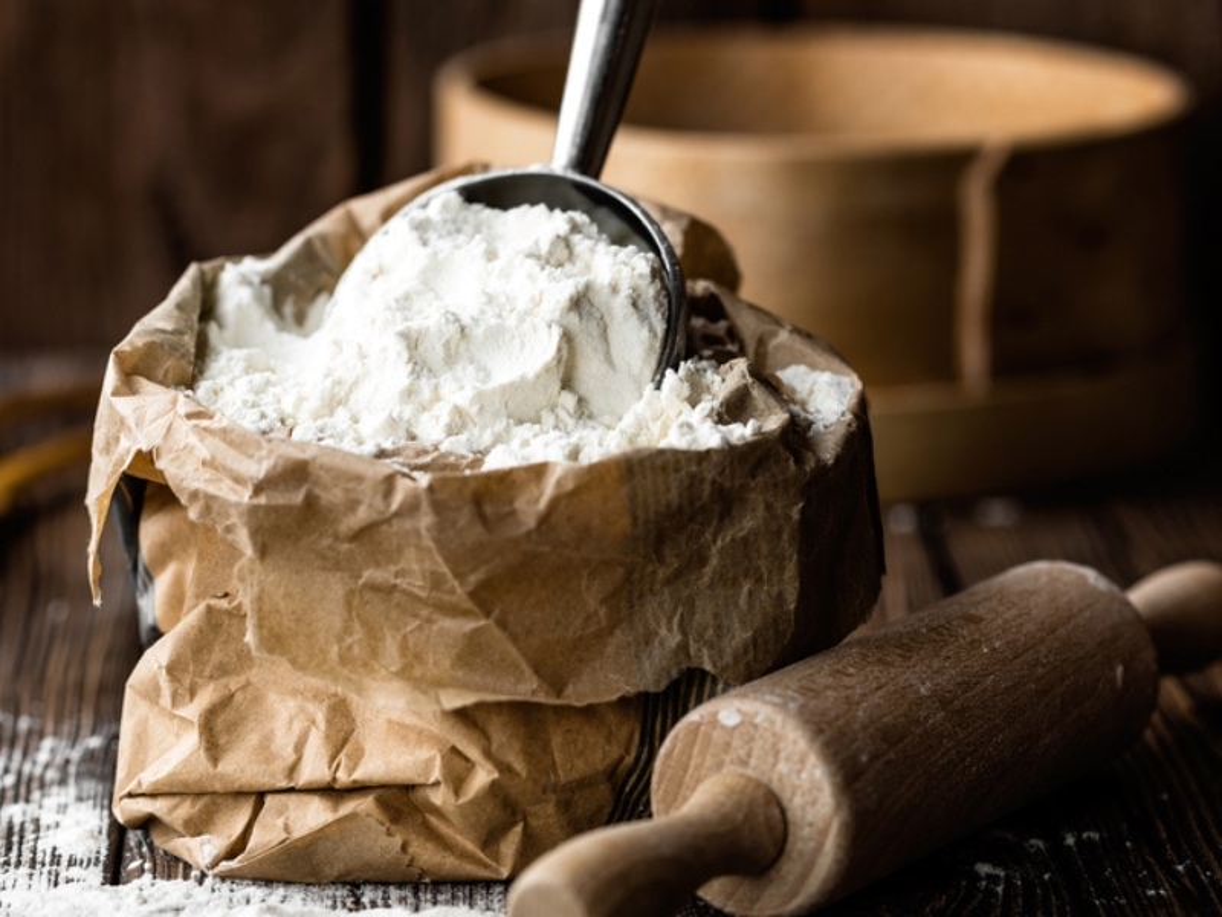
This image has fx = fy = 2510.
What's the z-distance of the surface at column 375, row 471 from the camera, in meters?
0.490 meters

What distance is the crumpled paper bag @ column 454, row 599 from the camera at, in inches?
19.5 inches

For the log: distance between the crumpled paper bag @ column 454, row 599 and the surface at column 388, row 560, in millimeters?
15 millimeters

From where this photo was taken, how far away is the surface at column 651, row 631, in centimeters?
50.4 centimeters

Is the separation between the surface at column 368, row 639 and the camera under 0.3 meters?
No

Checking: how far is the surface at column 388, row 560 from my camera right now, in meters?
0.494 meters

